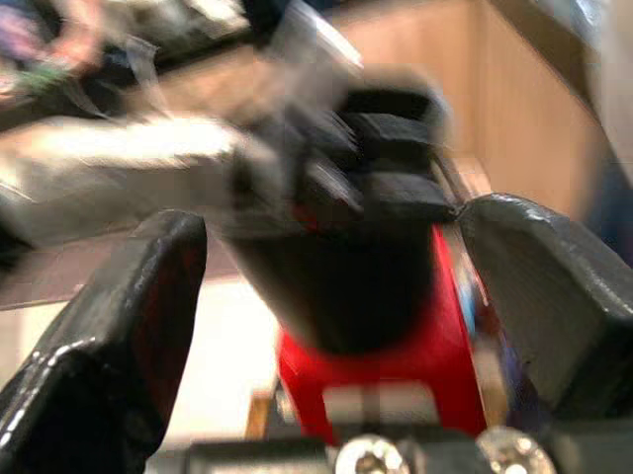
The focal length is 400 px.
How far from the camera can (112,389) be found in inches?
2.36

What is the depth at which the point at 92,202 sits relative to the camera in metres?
0.241

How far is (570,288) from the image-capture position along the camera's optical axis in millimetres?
65

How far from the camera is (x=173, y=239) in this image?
0.077 metres

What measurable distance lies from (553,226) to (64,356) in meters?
0.082

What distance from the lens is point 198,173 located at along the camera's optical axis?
0.229m

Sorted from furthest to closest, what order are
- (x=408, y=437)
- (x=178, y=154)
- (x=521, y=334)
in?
1. (x=178, y=154)
2. (x=521, y=334)
3. (x=408, y=437)

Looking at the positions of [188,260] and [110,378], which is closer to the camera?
[110,378]

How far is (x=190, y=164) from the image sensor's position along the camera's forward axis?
227mm

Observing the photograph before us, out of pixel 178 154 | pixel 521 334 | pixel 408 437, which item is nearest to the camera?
pixel 408 437

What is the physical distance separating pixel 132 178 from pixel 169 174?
0.024 m

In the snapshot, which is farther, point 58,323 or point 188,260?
point 188,260

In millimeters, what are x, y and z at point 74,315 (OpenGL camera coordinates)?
(-37, -13, -60)

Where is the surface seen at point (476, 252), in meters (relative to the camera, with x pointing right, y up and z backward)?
(0.039, -0.005, -0.097)

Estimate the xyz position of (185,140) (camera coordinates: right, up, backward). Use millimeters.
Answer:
(-76, 53, -230)

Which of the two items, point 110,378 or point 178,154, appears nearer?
point 110,378

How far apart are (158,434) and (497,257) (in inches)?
2.95

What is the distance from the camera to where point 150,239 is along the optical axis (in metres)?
0.075

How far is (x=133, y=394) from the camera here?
62 mm

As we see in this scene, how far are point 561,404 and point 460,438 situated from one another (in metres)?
0.025

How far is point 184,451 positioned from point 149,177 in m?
0.206

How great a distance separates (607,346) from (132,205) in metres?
0.242

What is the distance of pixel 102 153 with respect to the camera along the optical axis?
0.234 m
